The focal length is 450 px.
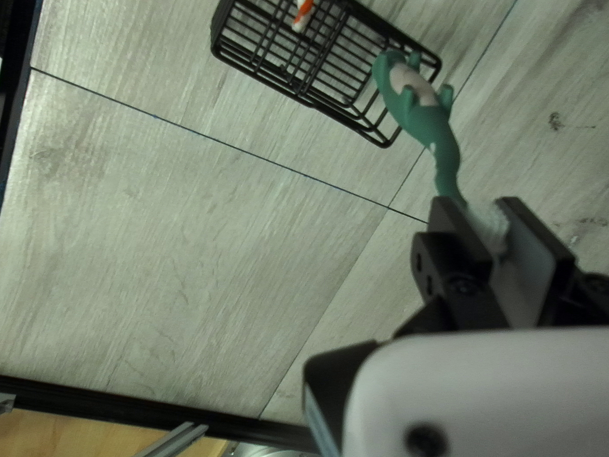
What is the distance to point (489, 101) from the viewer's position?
391mm

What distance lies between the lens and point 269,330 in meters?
0.479

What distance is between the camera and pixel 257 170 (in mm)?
385

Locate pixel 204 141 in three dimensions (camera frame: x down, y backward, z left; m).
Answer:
(-0.069, -0.364, 0.080)

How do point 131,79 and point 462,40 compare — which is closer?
point 131,79

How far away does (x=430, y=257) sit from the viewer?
140 millimetres

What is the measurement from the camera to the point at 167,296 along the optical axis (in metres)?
0.435

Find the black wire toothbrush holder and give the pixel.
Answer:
(330, 50)

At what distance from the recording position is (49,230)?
14.96 inches

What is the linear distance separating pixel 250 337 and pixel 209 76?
0.878 feet

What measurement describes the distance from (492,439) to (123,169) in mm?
352

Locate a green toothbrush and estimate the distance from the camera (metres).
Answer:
(446,156), 0.188 metres

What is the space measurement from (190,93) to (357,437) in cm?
31.8

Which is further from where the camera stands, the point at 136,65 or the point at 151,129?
the point at 151,129

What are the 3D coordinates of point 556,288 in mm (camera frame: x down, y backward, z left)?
(16, -123, -67)

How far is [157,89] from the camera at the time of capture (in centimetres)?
33.8

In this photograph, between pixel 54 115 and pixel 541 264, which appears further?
pixel 54 115

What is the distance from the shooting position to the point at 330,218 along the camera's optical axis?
0.422m

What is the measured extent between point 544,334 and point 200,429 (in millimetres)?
494
